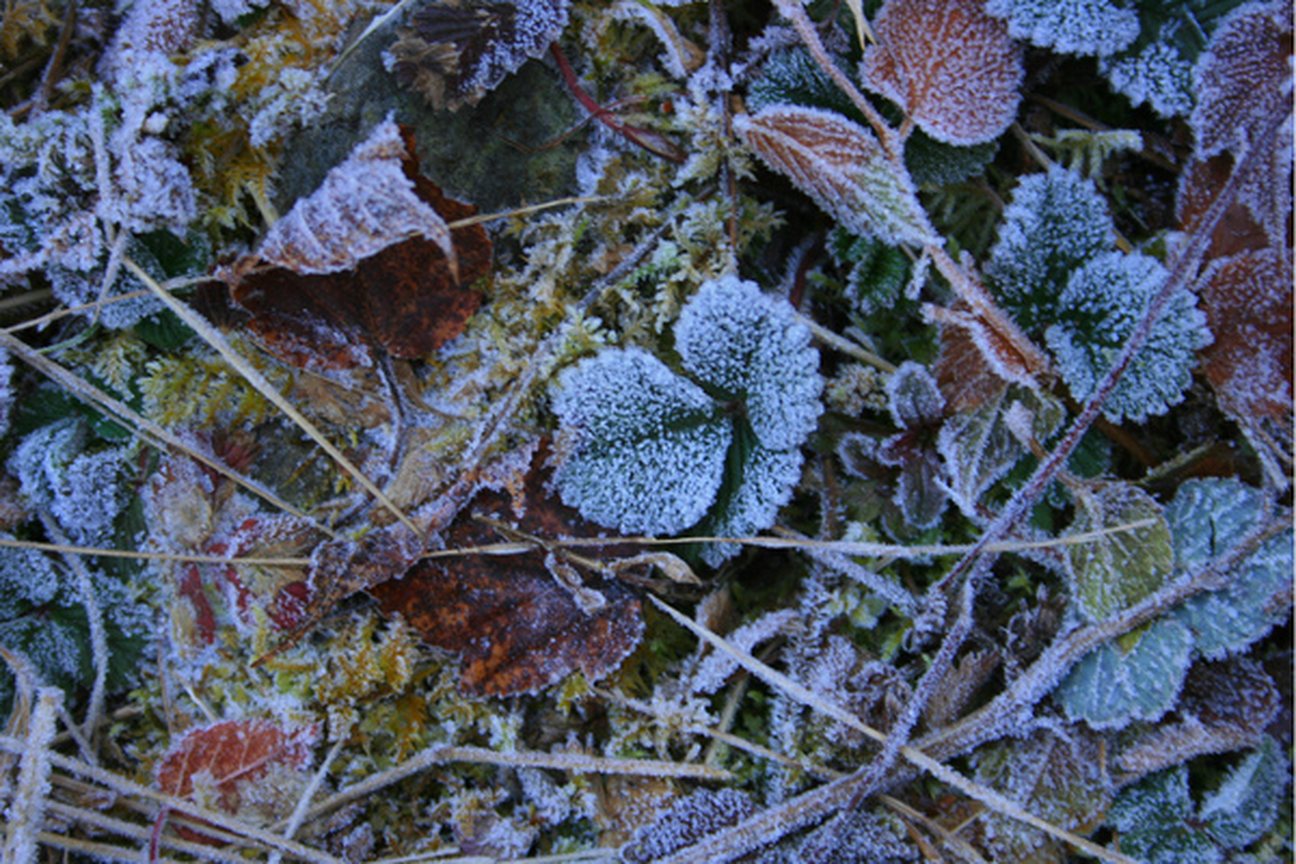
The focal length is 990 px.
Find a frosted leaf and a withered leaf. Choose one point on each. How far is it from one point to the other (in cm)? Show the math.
Frosted leaf: pixel (839, 171), depth ≈ 14.1 cm
Withered leaf: pixel (517, 601), depth ≈ 15.0 cm
Difference in the image plane ≈ 7.8 cm
Depth difference = 15.0 - 14.1 = 0.9 cm
Distance = sqrt(difference in the image plane^2 + depth difference^2) = sqrt(7.8^2 + 0.9^2) = 7.9 cm
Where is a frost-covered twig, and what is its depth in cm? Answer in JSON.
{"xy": [515, 761], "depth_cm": 14.8}
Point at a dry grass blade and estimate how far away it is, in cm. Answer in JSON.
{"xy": [266, 389], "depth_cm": 14.9}
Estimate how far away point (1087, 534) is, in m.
0.14
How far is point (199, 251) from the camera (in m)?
0.15
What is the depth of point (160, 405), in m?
0.15
